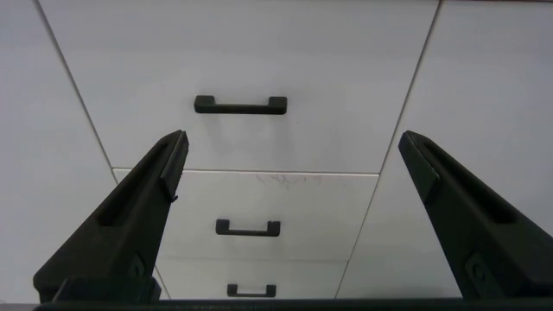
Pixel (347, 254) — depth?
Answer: 507mm
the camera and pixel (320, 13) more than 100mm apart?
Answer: yes
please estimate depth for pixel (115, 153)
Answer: 363mm
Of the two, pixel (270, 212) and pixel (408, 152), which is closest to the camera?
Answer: pixel (408, 152)
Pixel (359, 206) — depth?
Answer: 427mm
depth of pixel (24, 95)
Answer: 312mm
